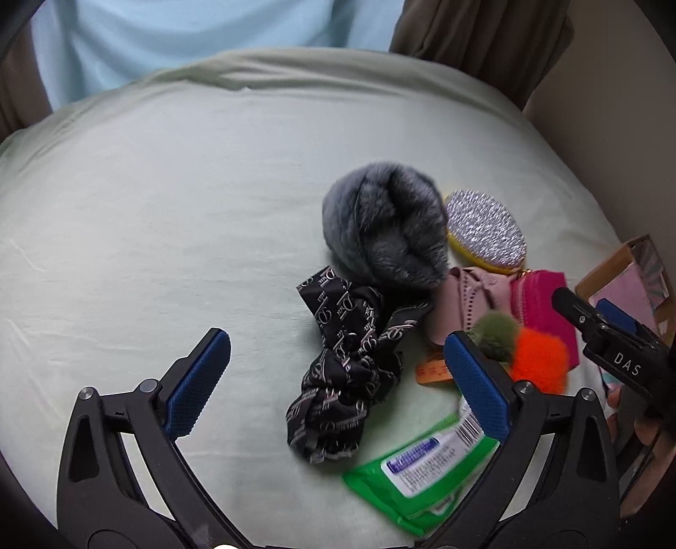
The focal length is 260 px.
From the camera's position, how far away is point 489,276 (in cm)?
19.5

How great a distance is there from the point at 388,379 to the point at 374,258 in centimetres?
7.2

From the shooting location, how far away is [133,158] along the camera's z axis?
0.737ft

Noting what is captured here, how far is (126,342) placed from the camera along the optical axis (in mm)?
131

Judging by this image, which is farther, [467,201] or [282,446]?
[467,201]

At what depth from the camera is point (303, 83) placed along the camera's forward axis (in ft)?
1.106

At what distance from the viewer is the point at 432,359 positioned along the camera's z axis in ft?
0.543

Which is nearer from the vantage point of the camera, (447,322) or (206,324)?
(206,324)

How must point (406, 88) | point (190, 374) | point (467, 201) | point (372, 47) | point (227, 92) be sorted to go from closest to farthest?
point (190, 374) → point (467, 201) → point (227, 92) → point (406, 88) → point (372, 47)

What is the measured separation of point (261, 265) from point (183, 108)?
0.312 meters

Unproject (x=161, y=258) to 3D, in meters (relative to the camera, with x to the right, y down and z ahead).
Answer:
(-0.136, -0.006, 0.170)

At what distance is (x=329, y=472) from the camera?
0.118 metres

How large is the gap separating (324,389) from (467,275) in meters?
0.149

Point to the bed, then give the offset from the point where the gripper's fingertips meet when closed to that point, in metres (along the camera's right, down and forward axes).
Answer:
(168, 210), offset (-0.149, -0.084, 0.064)

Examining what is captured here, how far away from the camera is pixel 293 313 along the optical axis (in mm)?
170

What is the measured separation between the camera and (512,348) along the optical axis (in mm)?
136

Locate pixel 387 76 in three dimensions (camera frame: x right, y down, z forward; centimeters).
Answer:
(9.8, -35.4, 38.1)

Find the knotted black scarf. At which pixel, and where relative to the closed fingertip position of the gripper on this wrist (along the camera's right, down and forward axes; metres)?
(348, 370), offset (0.007, 0.015, -0.013)

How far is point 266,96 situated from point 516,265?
0.396m
